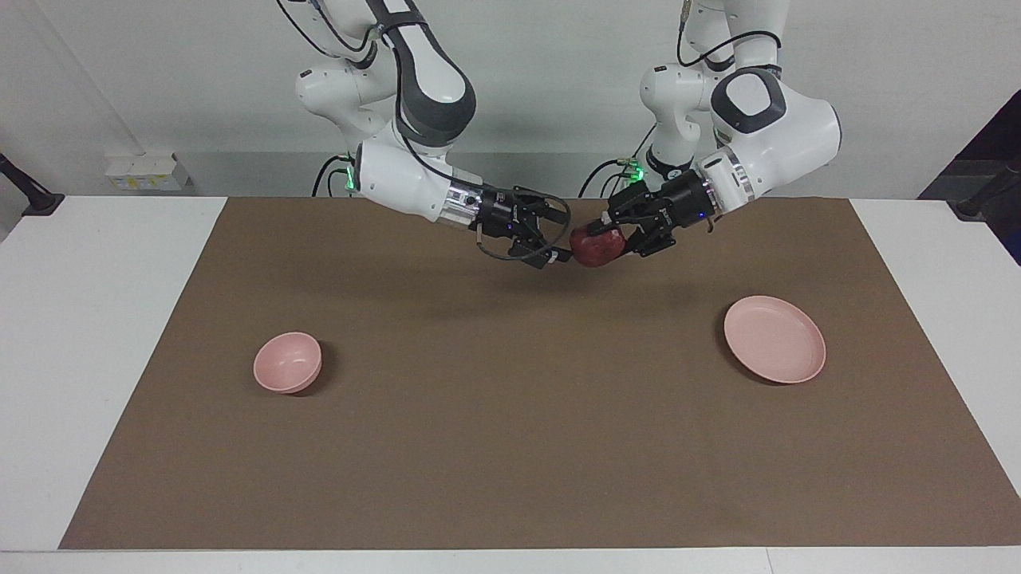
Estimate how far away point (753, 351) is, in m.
0.979
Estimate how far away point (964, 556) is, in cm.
78.3
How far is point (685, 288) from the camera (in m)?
1.075
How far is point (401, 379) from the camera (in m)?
0.944
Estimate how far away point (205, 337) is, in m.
0.993
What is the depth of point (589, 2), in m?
1.475
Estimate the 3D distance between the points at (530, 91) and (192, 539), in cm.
154.7
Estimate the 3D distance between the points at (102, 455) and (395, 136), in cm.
75.9
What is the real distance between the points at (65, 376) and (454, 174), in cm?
87.0
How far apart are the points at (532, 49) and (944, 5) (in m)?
1.259
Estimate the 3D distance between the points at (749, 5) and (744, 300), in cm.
56.0
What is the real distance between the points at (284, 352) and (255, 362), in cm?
5.7
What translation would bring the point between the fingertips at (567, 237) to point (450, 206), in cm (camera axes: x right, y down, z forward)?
-17.9, -3.4, -10.3
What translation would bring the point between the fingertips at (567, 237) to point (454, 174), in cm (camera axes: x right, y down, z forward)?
-17.4, -8.0, -10.1
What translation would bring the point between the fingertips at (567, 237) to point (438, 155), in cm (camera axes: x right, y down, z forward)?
-20.0, -11.5, -7.8
